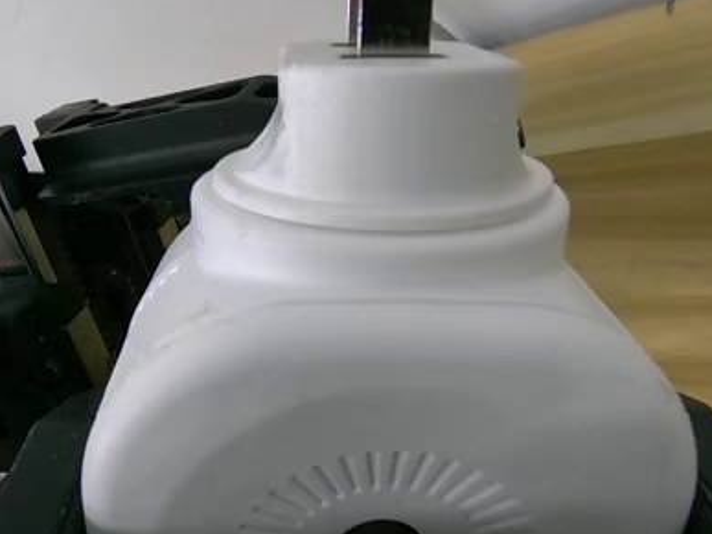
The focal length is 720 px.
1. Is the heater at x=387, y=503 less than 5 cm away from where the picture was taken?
Nope.
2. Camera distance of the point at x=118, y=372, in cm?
The depth is 6.6 cm.
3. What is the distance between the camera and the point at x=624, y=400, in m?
0.063 m or so.
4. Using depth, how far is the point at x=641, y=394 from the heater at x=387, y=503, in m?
Best guess: 0.024 m.
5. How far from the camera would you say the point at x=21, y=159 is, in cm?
Somewhere near 10.8 cm.
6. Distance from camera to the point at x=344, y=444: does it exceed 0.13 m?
Nope.
